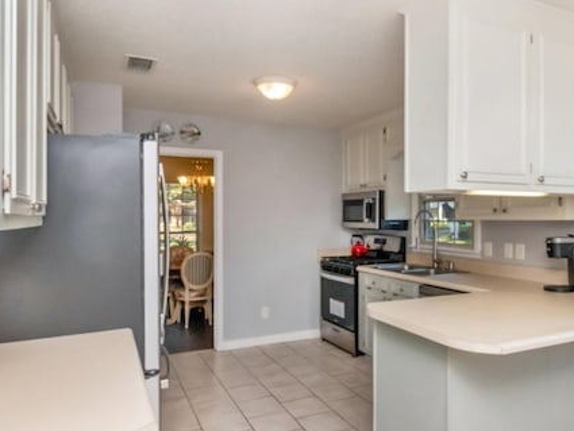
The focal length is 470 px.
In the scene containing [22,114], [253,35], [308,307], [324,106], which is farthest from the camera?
[308,307]

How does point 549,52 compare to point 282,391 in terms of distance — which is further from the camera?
point 282,391

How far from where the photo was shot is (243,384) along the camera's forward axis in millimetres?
3746

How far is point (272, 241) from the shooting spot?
4986mm

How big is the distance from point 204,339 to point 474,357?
3.83 metres

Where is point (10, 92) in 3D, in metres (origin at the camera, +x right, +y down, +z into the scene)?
(-0.64, -0.28, 1.19)

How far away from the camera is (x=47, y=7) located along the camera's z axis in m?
2.04

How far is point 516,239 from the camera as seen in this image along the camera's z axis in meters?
3.27

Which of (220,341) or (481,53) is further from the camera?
(220,341)

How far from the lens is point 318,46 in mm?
2757

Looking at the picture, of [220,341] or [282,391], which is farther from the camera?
[220,341]

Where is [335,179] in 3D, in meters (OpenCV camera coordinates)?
(0.56, -0.40, 5.28)

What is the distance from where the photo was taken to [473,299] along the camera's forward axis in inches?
94.5

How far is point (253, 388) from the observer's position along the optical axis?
3.65 metres

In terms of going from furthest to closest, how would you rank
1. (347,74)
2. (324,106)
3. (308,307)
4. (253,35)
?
(308,307), (324,106), (347,74), (253,35)

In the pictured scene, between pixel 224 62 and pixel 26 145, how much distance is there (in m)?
1.86

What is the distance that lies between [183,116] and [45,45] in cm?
270

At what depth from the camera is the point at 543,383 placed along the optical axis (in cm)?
198

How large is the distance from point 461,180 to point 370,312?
0.74 metres

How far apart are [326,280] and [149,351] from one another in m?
3.01

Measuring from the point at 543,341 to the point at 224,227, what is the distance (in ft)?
11.6

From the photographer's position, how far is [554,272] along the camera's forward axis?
292cm

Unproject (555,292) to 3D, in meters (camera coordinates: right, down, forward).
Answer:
(1.56, 0.45, 2.58)
